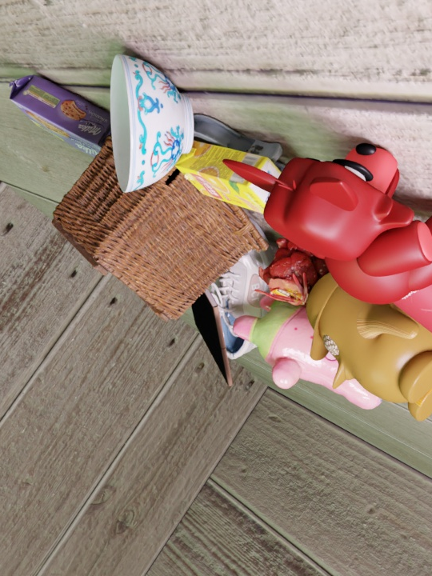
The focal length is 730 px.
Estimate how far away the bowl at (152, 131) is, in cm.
79.6
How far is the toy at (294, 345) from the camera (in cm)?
106.4
